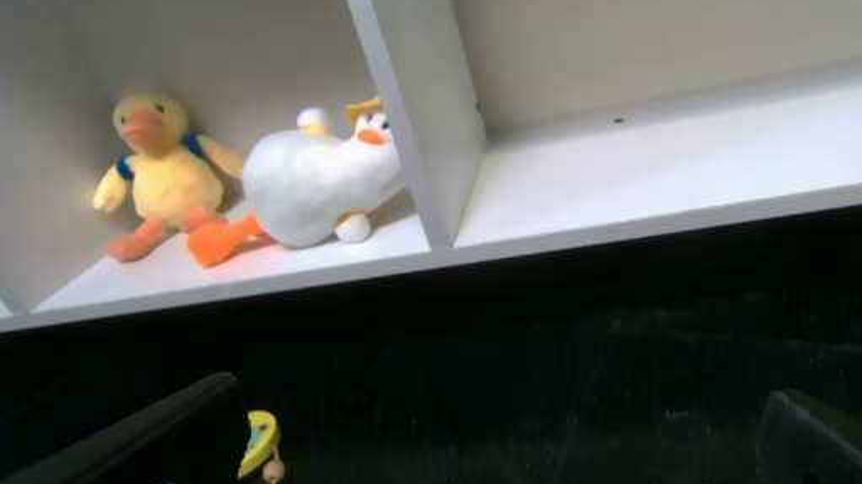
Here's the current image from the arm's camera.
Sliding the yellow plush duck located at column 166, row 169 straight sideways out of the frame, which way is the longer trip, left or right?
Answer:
right
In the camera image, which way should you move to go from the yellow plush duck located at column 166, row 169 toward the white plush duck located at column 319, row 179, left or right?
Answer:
right
